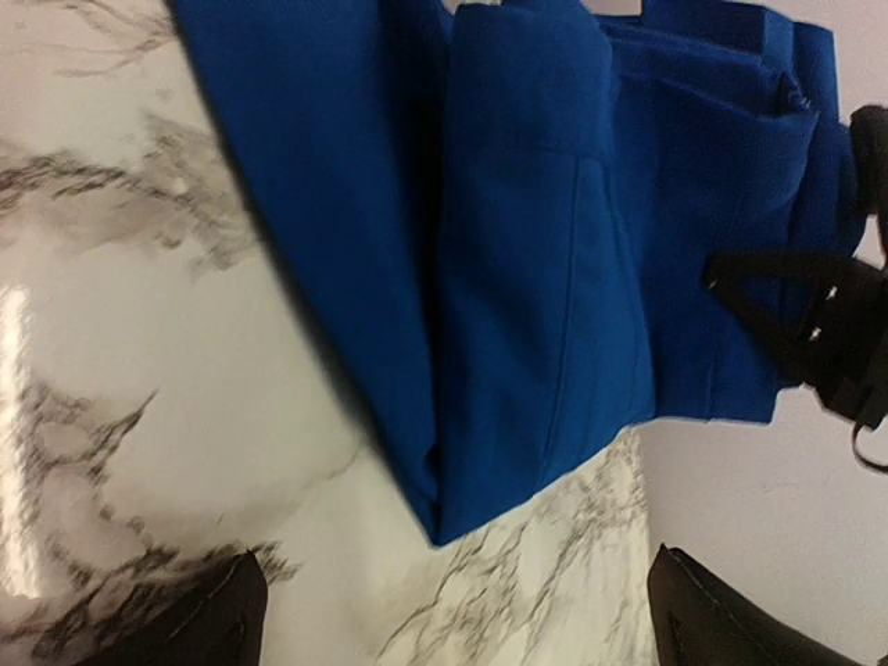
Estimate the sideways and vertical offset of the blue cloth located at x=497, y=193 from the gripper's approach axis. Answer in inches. right by 0.4 in; up by 2.8 in
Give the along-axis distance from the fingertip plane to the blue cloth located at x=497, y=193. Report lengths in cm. 6.9 cm
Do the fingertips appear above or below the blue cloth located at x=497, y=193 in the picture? below
